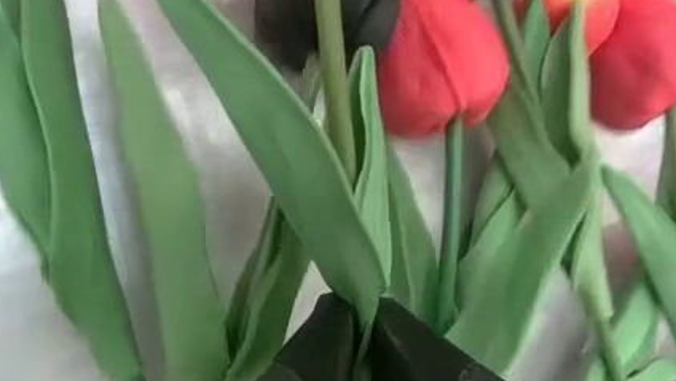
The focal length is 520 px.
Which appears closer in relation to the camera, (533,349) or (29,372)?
(29,372)

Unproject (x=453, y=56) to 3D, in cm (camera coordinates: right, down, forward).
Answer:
(2.8, -3.3, 13.1)

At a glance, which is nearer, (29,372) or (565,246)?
(29,372)

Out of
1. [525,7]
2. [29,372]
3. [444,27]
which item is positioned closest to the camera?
[29,372]

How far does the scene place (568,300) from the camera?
0.562 ft

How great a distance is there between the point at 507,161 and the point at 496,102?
0.058 ft

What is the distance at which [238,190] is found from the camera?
0.13 meters

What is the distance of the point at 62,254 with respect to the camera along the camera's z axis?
0.10 m

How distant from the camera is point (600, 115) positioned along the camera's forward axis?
0.18m

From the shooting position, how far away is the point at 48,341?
0.10 metres

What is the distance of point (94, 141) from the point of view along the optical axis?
0.361 feet

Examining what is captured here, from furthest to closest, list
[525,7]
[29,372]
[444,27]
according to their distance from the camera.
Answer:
[525,7] → [444,27] → [29,372]

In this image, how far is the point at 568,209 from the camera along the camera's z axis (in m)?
0.15

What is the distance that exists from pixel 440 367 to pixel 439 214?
3.35 inches

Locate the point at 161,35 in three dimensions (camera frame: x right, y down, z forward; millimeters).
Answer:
(-42, -36, 123)

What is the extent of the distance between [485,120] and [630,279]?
3.16 inches

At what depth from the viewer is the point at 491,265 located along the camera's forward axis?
0.15m

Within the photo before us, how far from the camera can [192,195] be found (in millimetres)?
115

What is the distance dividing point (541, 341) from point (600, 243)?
0.121ft

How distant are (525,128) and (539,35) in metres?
0.03

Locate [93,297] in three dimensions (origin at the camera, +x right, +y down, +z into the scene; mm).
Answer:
(-50, 22, 102)

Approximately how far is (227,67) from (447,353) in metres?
0.07

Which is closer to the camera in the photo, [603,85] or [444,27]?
[444,27]
